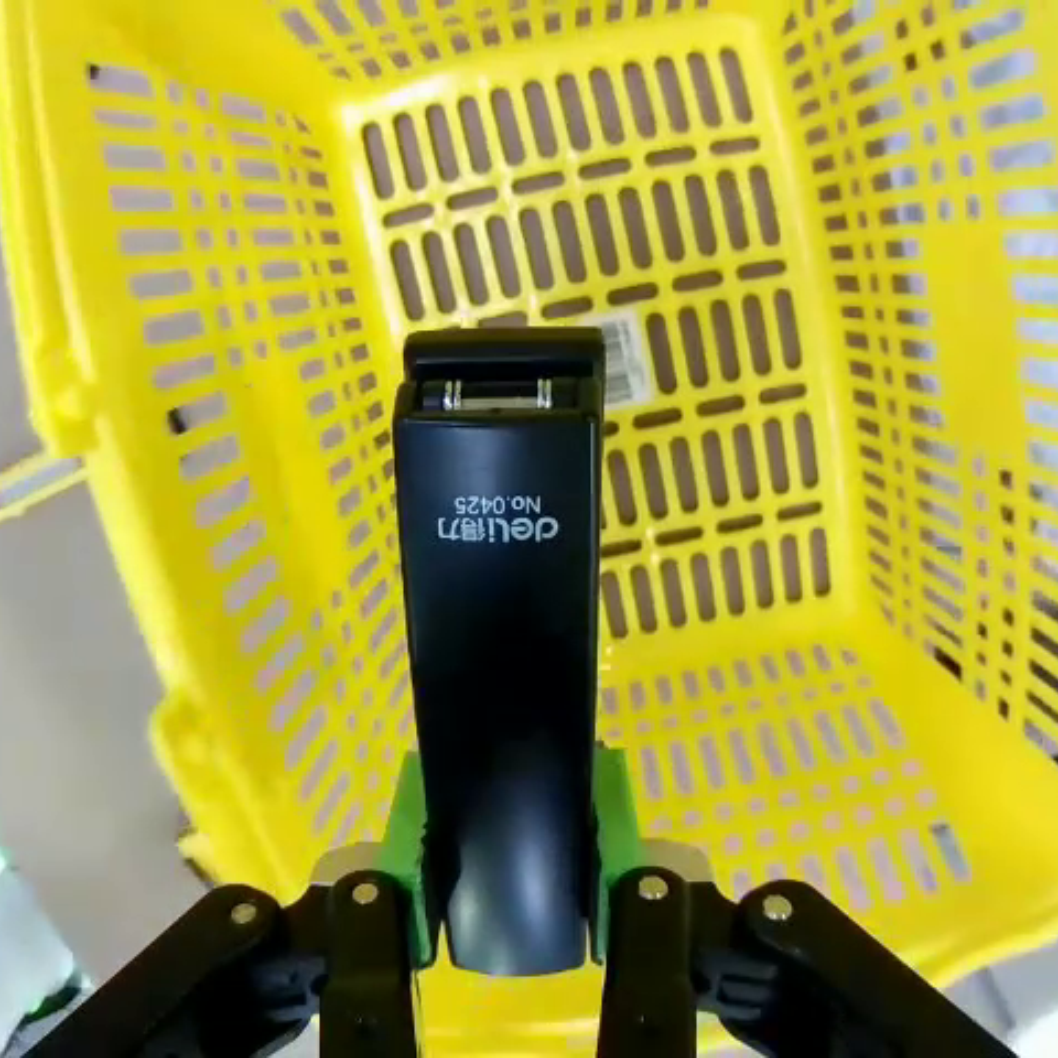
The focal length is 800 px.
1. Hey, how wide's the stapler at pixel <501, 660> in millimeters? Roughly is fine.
25 millimeters
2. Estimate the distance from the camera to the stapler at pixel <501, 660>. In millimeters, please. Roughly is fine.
106 millimeters
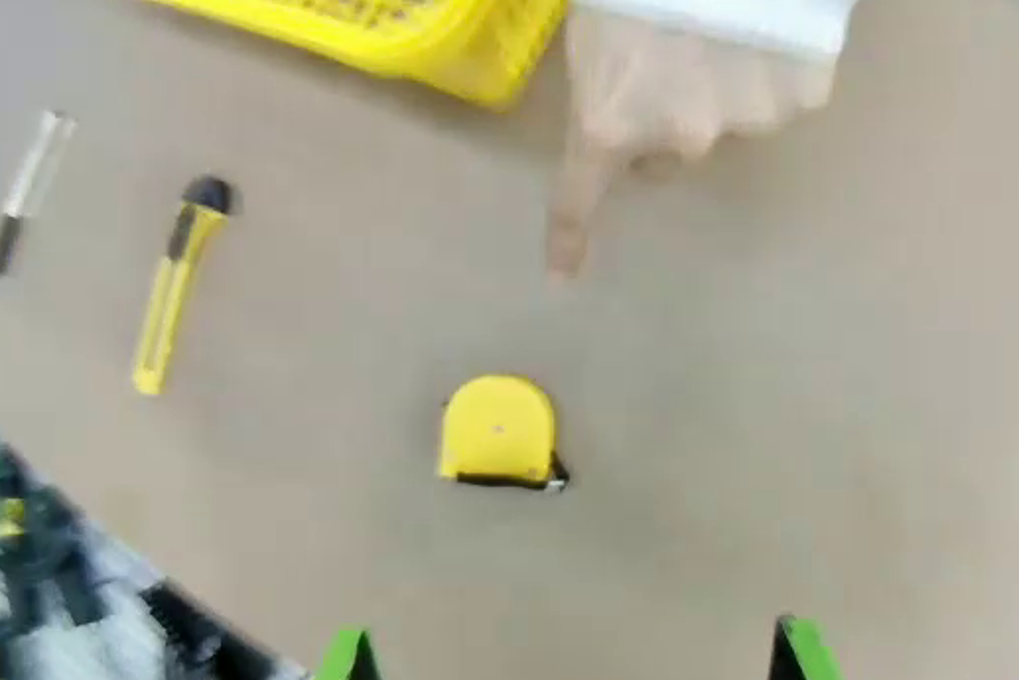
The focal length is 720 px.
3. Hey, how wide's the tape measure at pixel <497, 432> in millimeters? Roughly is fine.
60 millimeters
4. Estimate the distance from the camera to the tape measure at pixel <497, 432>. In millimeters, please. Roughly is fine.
369 millimeters
